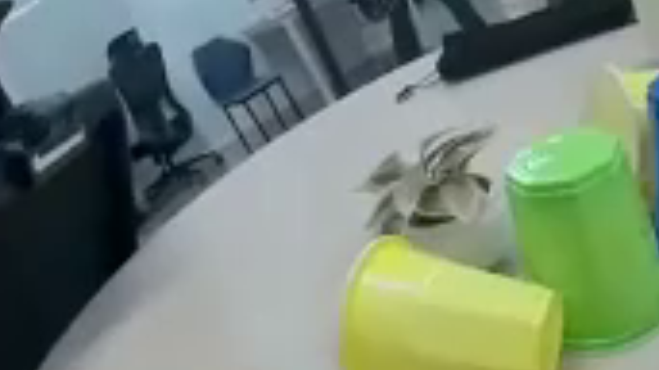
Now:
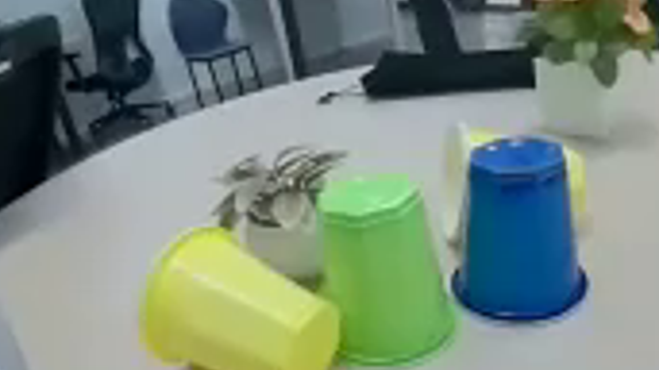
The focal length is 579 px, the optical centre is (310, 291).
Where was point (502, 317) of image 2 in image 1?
out of view
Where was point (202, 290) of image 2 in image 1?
[410, 305]
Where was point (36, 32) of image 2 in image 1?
[97, 98]
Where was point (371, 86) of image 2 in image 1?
[447, 70]
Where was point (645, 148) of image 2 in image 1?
out of view
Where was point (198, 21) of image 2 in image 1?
[224, 66]
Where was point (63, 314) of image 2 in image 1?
out of view
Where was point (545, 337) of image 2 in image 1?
out of view
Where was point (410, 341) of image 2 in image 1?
[643, 310]
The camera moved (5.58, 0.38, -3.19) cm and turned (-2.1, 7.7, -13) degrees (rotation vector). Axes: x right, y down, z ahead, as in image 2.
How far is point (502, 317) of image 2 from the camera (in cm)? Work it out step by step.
In image 1: out of view, so can't triangulate
Estimated depth ≈ 28.8 cm
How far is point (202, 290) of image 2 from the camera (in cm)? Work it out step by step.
In image 1: (410, 305)
Lens distortion: small
With the camera's turn undone = (410, 305) rotated by (2.1, -7.7, 13) degrees = (329, 297)
Shift in x = 329 - 202 = 127 px
Pixels from centre = 329 - 310 = 19 px
Depth = (focal length · move right - pixels from centre · move ahead) / shift = (579 · 5.58 - 19 · (-3.19)) / 127 = (3230.82 - (-60.61)) / 127 = 3291.43 / 127 = 25.9 cm
